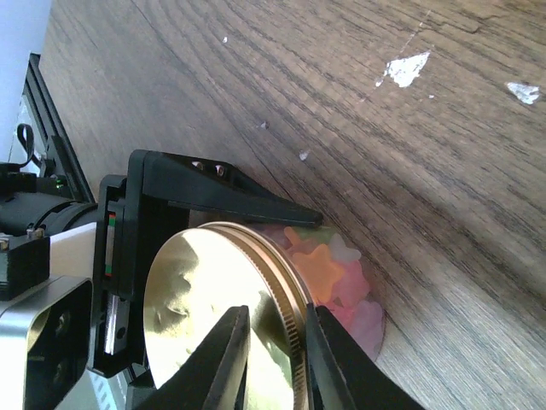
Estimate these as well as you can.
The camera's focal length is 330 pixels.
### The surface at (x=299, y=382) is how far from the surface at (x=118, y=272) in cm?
10.6 cm

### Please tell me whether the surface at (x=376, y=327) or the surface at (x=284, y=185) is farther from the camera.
the surface at (x=284, y=185)

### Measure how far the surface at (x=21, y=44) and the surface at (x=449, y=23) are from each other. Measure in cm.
62.9 cm

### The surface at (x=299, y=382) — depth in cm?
9.0 cm

